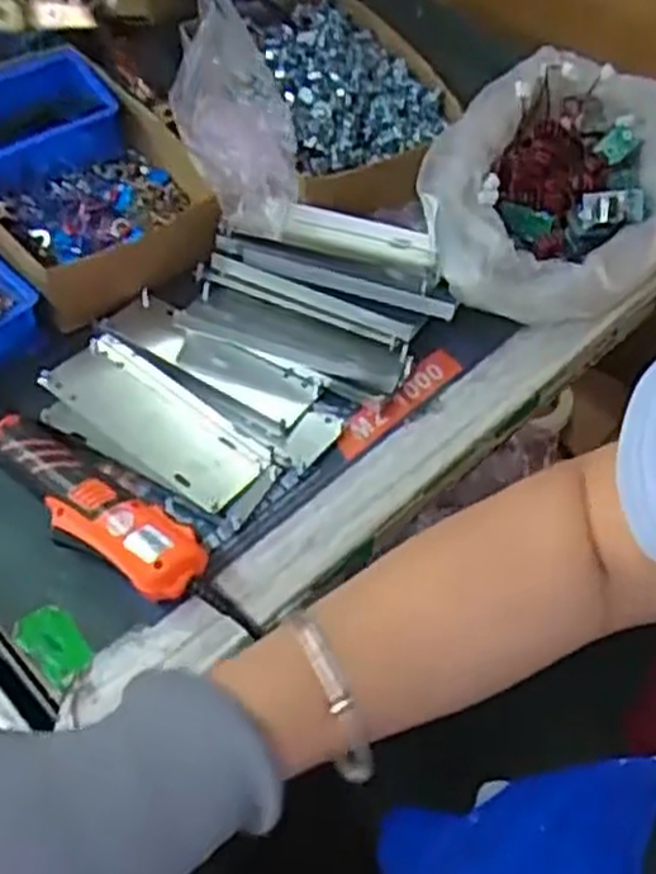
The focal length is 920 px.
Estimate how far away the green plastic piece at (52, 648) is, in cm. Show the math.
Edge pixels: (27, 613), (80, 676)
Real size ≈ 5.4 cm
Size in the image = √((80 - 27)² + (676 - 613)²) = 82 px
Distance from the camera = focal length · real size / size in the image = 920 · 5.4 / 82 = 60.6 cm
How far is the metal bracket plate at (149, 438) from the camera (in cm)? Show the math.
Edge pixels: (59, 363), (238, 496)
Real size ≈ 16.7 cm
Size in the image = √((238 - 59)² + (496 - 363)²) = 223 px
Distance from the camera = focal length · real size / size in the image = 920 · 16.7 / 223 = 68.9 cm
